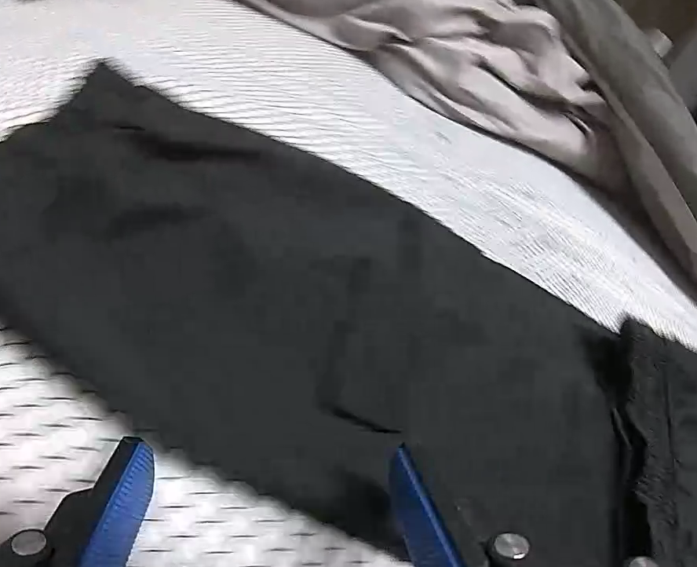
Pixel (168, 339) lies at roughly 6.5 in from the camera.
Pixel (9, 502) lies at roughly 4.3 in from the camera.
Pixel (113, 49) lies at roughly 15.5 in from the camera.
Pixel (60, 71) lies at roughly 12.9 in from the camera.
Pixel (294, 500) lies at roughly 5.6 in from the camera.
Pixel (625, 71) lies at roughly 25.9 in from the camera.
